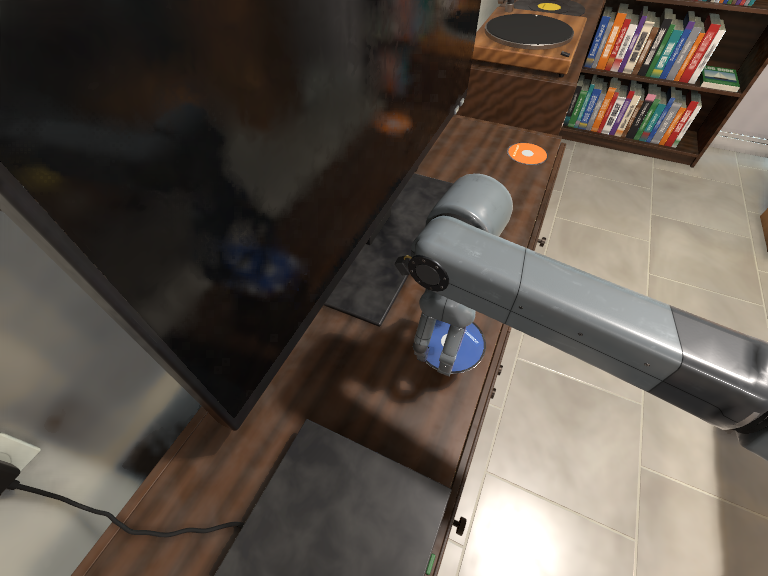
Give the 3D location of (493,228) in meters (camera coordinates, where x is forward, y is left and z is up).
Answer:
(0.405, -0.116, 0.063)

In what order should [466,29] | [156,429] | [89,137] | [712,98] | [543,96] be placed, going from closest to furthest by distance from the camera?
[89,137], [156,429], [466,29], [543,96], [712,98]

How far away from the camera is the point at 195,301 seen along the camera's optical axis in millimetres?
381

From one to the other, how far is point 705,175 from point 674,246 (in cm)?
71.1

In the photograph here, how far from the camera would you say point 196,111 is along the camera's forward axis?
312mm

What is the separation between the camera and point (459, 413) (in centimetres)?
65.8

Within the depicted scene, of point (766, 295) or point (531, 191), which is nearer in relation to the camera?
point (531, 191)

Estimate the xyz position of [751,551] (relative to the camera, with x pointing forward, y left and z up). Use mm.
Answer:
(1086, -1046, -750)

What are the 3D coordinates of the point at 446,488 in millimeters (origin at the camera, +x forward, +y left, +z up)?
(536, -88, -281)

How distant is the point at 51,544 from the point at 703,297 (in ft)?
7.17

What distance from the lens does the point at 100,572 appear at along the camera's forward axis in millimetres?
527

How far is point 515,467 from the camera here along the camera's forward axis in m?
1.23

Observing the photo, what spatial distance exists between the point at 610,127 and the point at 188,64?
2.61 meters

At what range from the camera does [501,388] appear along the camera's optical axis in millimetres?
1400

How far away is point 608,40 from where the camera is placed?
1.99 meters

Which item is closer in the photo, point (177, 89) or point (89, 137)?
point (89, 137)

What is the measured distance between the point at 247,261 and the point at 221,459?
1.220 ft

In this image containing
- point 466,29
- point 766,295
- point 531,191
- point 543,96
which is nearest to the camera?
point 466,29

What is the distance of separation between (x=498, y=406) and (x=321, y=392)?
88.2 centimetres

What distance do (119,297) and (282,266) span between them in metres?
0.22

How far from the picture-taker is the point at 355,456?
564mm

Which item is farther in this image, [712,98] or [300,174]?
[712,98]

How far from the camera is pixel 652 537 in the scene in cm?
111.0
